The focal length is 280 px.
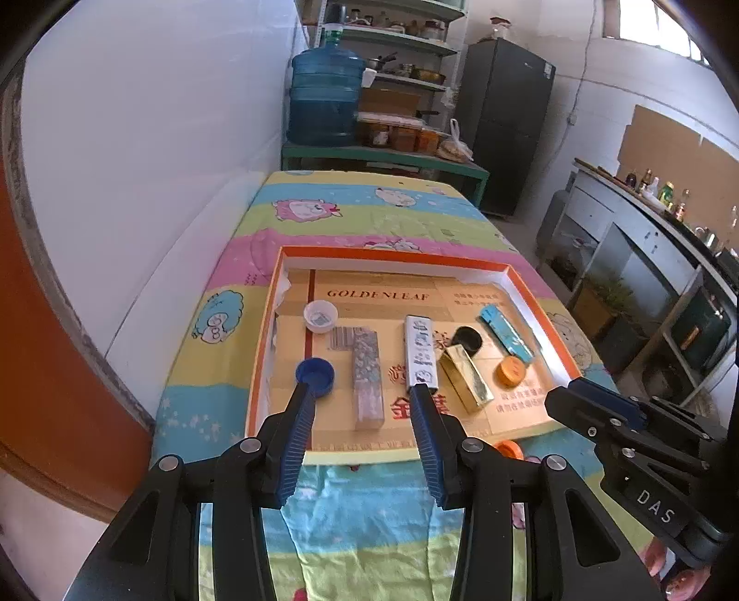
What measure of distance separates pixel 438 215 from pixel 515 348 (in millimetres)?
353

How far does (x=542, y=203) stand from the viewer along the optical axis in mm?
1857

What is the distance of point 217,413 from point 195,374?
0.045 metres

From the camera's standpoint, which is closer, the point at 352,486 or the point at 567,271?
the point at 352,486

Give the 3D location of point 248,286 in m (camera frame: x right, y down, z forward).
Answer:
(-0.129, -0.034, 0.298)

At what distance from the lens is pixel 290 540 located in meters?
0.135

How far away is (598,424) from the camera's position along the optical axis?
9.6 centimetres

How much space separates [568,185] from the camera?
4.481ft

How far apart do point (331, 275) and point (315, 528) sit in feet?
0.860

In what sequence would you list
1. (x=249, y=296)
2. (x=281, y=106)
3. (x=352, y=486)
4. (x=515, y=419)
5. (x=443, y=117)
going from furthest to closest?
(x=443, y=117) > (x=281, y=106) > (x=249, y=296) > (x=515, y=419) > (x=352, y=486)

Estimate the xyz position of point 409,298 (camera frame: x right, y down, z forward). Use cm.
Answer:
(5.1, -2.1, 31.8)

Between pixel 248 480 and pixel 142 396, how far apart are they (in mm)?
170

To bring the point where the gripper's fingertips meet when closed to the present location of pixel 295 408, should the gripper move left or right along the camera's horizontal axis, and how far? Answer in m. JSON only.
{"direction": "left", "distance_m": 0.025}

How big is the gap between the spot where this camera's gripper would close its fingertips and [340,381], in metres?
0.100

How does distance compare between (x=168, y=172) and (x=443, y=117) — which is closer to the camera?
(x=168, y=172)

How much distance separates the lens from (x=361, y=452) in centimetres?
15.7

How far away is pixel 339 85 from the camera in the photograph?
29.65 inches

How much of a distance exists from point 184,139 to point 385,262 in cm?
26.6

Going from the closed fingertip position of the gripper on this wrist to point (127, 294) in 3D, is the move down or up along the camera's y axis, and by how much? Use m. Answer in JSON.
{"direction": "up", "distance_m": 0.050}

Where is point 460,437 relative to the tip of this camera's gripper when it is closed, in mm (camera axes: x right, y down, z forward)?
(31, 4, -48)

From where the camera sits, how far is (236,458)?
6.9 centimetres

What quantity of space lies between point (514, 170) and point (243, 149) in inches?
85.47

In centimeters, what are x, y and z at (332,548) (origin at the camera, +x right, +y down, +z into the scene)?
(-2.0, 14.6, 13.5)

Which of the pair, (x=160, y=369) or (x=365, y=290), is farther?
(x=365, y=290)

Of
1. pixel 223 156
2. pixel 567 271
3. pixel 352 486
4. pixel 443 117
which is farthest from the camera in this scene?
pixel 443 117

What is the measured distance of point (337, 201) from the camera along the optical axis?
50.9 cm

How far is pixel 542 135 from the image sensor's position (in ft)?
5.487
